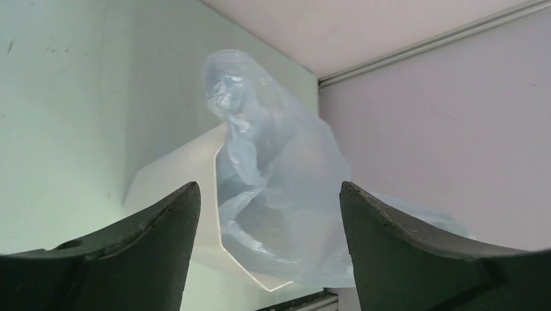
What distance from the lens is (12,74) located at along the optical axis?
40.0cm

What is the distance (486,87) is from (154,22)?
0.809m

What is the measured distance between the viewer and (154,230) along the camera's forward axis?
3.57 inches

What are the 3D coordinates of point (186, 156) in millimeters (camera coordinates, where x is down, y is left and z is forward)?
(2, 107, 349)

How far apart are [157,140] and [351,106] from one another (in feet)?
2.201

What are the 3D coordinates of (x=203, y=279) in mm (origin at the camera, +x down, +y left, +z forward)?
(248, 143, 579)

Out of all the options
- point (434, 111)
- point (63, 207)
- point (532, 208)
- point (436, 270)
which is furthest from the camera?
point (434, 111)

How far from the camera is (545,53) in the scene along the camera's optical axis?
68.3cm

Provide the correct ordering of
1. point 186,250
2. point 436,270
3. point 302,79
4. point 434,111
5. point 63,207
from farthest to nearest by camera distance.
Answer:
1. point 302,79
2. point 434,111
3. point 63,207
4. point 186,250
5. point 436,270

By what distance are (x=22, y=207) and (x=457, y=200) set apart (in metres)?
0.891

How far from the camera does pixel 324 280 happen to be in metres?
0.338

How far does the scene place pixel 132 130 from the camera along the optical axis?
51.5cm

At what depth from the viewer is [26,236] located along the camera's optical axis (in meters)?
0.387

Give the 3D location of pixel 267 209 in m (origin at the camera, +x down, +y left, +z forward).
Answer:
(0.064, 0.010, 0.343)

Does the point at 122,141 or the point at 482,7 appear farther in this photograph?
the point at 482,7

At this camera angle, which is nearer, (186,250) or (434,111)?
(186,250)

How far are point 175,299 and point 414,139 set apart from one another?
0.861 metres

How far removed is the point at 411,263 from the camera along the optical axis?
0.242 feet

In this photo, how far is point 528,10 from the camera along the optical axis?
2.327ft

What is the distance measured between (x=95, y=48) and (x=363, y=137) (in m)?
0.760

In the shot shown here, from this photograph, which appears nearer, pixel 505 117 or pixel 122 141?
pixel 122 141

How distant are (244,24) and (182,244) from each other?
2.473ft

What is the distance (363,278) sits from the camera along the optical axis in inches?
4.45
